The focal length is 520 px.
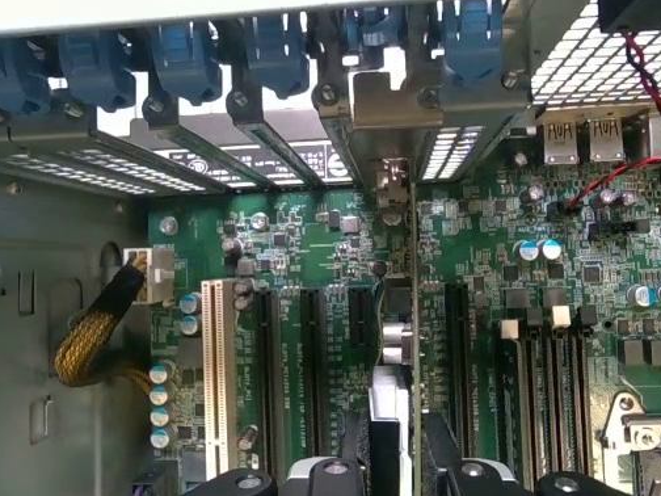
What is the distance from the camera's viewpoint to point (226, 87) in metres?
0.121

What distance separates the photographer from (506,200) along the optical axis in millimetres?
217

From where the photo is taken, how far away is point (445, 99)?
0.375 ft

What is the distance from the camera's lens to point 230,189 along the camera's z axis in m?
0.225

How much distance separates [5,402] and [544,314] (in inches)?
7.44

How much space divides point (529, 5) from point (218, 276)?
0.552ft

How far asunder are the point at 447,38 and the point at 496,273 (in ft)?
0.446

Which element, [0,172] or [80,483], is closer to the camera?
[0,172]

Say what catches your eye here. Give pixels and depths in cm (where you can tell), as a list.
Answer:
- big green motherboard (314, 240): 22.7 cm
- gpu (396, 345)

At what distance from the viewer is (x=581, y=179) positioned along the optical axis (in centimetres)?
21.2

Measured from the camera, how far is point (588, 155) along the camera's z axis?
201mm

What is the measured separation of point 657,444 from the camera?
204 mm

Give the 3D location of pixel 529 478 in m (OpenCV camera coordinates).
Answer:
(0.082, 0.094, 0.210)

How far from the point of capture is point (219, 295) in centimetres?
22.0

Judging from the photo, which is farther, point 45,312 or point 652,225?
point 652,225

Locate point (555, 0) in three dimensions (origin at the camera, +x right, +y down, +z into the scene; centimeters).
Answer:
(4.7, -5.2, 10.4)

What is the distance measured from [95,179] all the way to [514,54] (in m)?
0.142

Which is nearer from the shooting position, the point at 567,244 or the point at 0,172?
the point at 0,172
